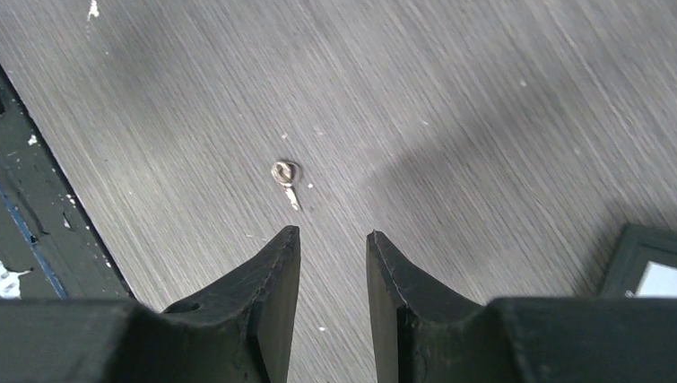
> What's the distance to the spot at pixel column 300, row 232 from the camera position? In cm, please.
Around 24.9 cm.
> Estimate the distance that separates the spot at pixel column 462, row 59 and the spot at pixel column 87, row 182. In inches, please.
Around 11.0 in.
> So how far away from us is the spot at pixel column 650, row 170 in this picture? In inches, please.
Around 7.5 in.
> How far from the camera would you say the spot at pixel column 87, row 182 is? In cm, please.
Around 29.4 cm.
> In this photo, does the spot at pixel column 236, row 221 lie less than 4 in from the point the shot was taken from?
No.
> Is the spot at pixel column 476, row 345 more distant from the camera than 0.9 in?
Yes.
